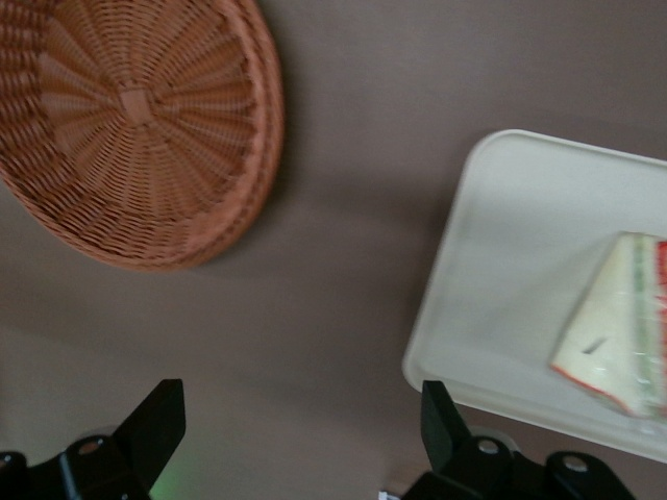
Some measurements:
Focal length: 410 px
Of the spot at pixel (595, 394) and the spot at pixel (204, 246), the spot at pixel (595, 394) is lower.
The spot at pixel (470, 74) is 0.0 centimetres above the table.
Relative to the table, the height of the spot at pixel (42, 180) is 3.6 centimetres.
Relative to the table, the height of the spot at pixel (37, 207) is 5.3 centimetres.
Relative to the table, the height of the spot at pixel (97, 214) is 2.6 centimetres.
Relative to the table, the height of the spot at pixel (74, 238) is 5.3 centimetres.
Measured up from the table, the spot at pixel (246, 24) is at 5.7 centimetres.
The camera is 36.0 centimetres above the table.
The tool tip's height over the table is 22.9 centimetres.
